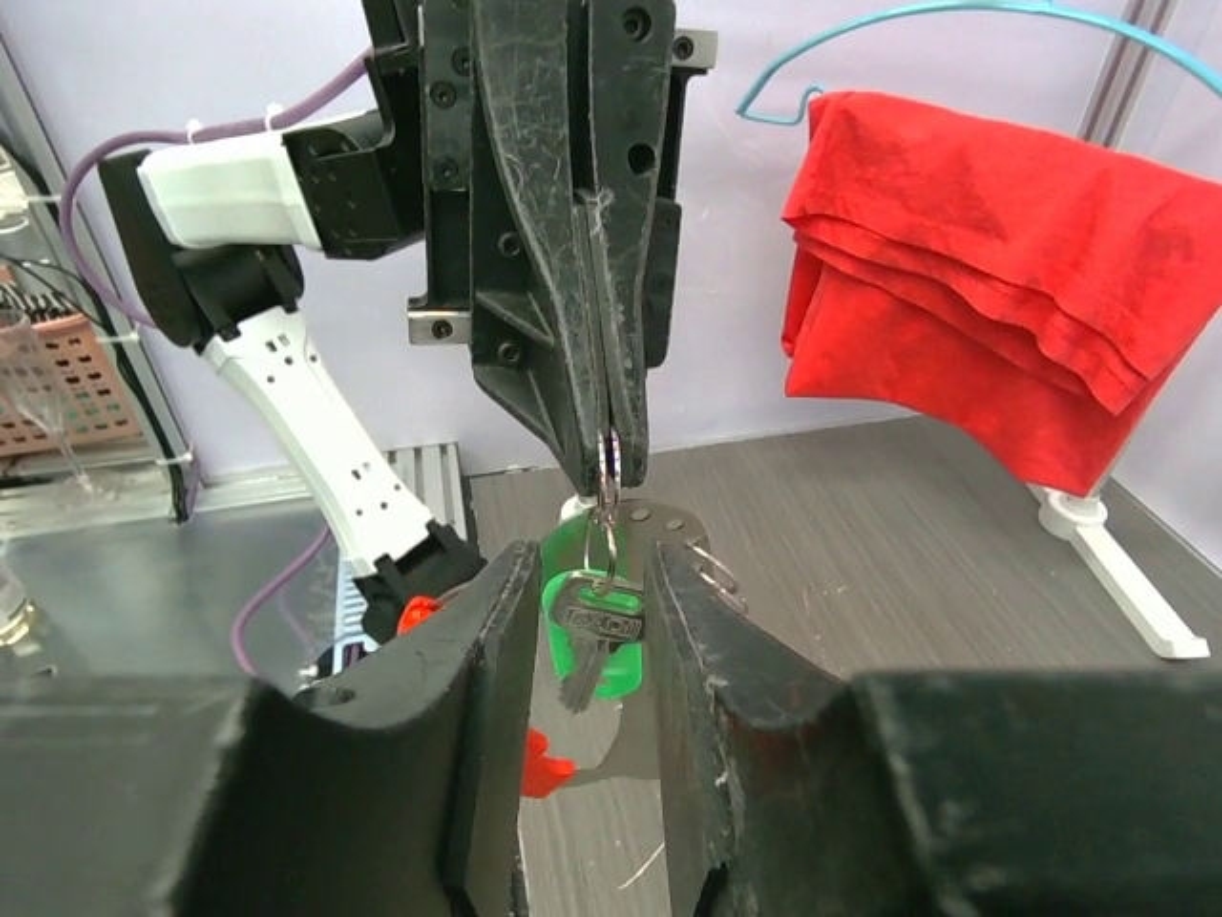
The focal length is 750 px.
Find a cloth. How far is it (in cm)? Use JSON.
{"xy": [1007, 281], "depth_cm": 55.2}
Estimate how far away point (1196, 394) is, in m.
0.751
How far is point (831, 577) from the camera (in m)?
0.726
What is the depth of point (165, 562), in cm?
74.2
